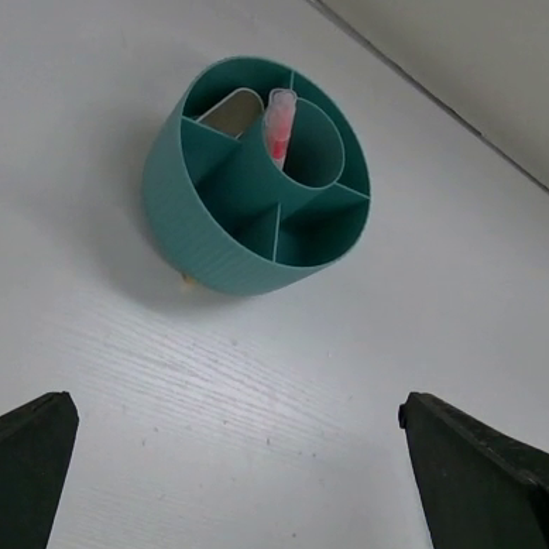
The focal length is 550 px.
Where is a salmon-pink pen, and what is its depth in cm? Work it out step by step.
Pixel: (282, 99)
Edges: (271, 157), (284, 89)
Apparent size = sqrt((284 - 271)**2 + (157 - 89)**2) = 69 px
Physical size ~ 3.7 cm
Distance = focal length * physical size / apparent size = 550 * 3.7 / 69 = 29.5 cm
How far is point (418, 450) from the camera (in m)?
0.14
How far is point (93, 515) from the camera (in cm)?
35.0
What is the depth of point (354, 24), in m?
0.58
